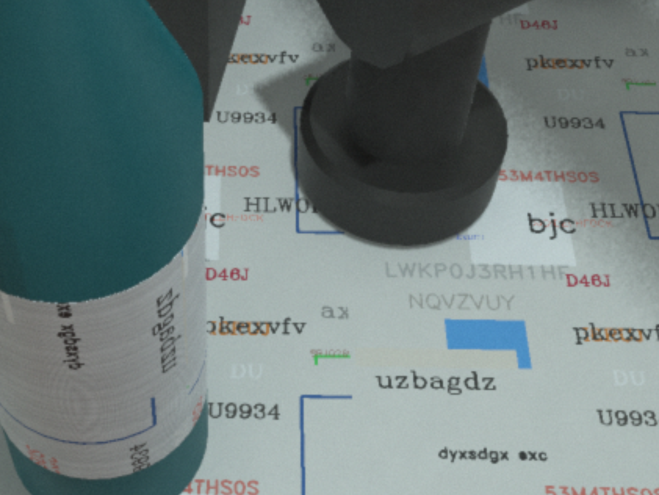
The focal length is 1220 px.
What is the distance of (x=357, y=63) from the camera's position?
18.82 inches

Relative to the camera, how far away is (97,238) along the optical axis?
0.300 m

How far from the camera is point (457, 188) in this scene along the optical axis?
1.645 ft

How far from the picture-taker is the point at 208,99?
0.544m

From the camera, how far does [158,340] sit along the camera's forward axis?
35.5cm

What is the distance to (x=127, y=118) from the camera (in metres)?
0.286

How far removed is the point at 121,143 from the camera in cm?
28.7

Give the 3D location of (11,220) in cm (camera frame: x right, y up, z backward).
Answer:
(-7.7, 0.7, -29.0)

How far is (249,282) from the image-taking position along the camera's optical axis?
0.508 metres

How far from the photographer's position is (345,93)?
52.6 cm

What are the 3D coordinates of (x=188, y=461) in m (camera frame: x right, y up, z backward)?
(-0.051, -0.077, -0.439)

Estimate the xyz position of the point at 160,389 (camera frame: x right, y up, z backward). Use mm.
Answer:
(-53, -44, -378)
